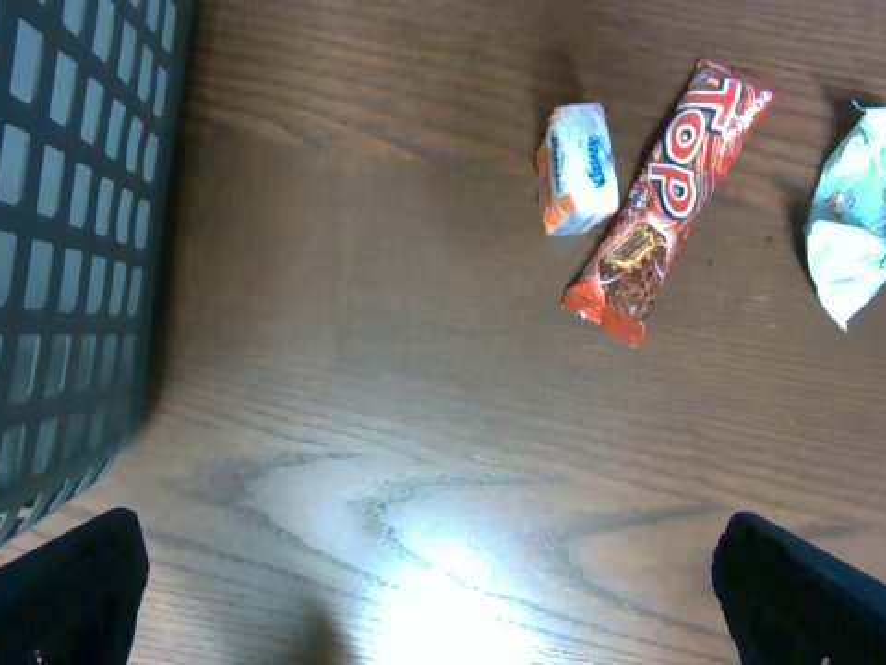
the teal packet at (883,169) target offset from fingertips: Right: 24.5cm, up: 1.2cm, forward: 25.4cm.
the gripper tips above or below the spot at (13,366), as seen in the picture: Below.
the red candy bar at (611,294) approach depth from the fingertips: 24.5cm.
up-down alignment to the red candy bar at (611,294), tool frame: Down: 5.7cm.
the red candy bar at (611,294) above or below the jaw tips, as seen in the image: Above.
